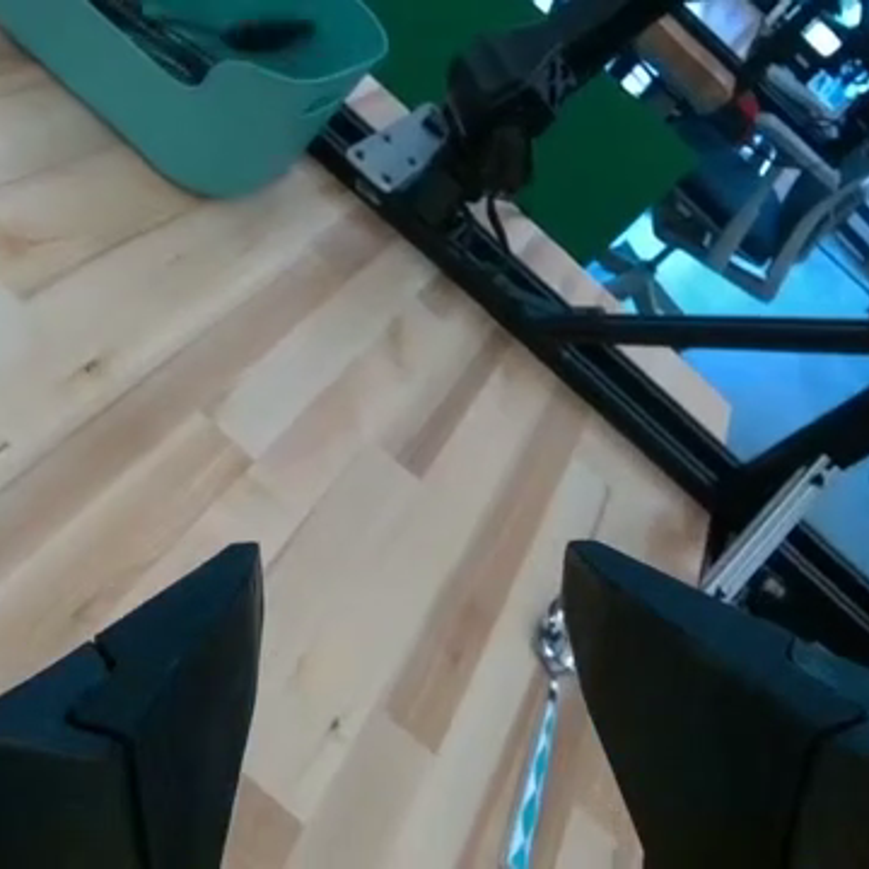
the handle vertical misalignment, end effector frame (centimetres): 27.1 down
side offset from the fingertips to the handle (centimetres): 9.9 right
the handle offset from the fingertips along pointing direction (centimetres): 25.6
